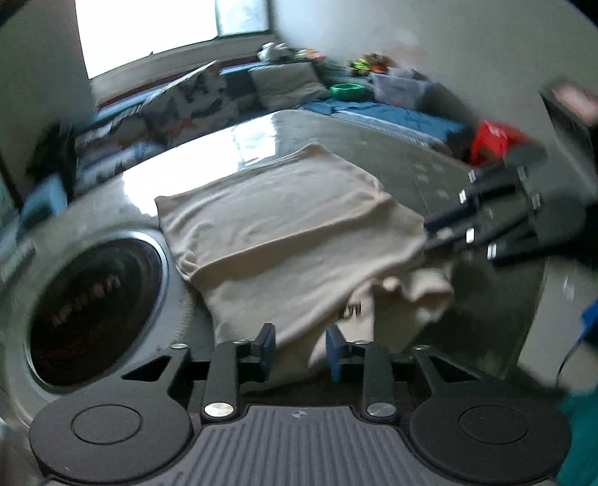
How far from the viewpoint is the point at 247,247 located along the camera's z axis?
292 millimetres

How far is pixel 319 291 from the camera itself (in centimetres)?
23.1

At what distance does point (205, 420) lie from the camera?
0.184 ft

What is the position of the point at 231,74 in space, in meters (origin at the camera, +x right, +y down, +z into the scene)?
(-0.521, -1.409, 1.686)

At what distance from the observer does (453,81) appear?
1.51 m

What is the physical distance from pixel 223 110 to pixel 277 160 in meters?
1.61

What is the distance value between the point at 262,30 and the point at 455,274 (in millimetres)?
3322

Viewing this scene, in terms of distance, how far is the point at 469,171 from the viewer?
408 mm

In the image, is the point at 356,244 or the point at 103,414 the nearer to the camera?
the point at 103,414

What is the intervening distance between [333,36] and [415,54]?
2.760 feet

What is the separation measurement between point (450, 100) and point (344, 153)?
6.174 feet

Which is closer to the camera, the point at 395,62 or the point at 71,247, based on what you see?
the point at 71,247

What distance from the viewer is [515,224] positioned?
0.16m

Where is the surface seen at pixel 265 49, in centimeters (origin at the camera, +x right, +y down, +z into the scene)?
(-31.1, -183.0, 184.7)

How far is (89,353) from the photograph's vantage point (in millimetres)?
208

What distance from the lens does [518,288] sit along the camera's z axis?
9.25 inches

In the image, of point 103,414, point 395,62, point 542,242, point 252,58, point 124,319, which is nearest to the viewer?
point 103,414

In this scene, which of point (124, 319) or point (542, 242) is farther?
point (124, 319)

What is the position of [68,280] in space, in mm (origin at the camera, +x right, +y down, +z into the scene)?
(-315, 20, 282)

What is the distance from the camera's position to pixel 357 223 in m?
0.29

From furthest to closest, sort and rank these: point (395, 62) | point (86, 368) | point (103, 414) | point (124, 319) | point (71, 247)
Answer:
point (395, 62) → point (71, 247) → point (124, 319) → point (86, 368) → point (103, 414)

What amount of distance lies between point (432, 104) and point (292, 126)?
6.033ft

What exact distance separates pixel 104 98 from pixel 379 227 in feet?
8.34
